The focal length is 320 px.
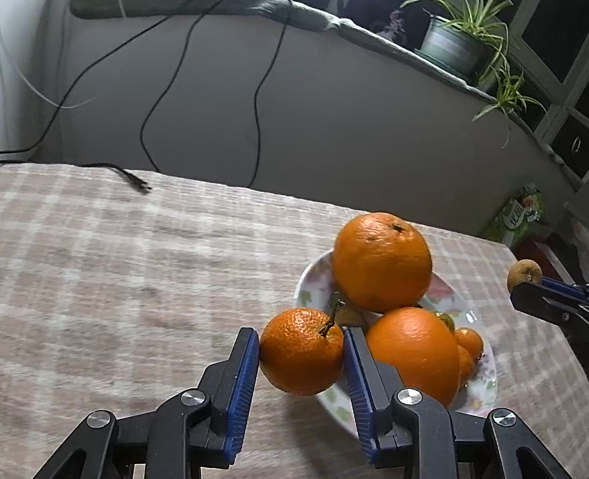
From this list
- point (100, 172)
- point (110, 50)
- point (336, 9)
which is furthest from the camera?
point (336, 9)

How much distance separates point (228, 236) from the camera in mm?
266

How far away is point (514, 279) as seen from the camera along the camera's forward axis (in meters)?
0.16

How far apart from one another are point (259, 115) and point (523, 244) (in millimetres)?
833

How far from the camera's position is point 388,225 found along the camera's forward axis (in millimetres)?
209

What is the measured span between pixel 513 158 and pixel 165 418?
0.94 metres

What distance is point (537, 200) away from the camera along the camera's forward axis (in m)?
0.74

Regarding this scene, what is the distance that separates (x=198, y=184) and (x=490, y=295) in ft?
1.22

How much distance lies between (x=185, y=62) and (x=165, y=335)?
432 mm

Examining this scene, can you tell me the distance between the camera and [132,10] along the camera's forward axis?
1.130ft

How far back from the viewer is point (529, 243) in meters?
0.78

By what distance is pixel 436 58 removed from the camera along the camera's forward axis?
56.8 cm

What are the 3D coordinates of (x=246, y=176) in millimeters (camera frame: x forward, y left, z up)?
(617, 95, 124)

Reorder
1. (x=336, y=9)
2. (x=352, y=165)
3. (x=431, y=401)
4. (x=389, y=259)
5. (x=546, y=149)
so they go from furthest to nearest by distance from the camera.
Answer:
(x=336, y=9) → (x=546, y=149) → (x=352, y=165) → (x=389, y=259) → (x=431, y=401)

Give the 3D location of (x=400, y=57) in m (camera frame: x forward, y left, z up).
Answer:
(0.493, -0.189, 0.334)

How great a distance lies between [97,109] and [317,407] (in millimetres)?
545

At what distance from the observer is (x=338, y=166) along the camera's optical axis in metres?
0.64

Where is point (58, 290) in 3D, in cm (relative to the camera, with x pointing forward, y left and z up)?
(17.0, 15.9, -3.2)

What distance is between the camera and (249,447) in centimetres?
14.8

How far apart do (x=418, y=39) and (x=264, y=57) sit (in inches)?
38.69

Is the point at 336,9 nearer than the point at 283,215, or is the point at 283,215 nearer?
the point at 283,215

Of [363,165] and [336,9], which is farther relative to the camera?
[336,9]

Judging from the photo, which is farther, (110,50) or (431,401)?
(110,50)
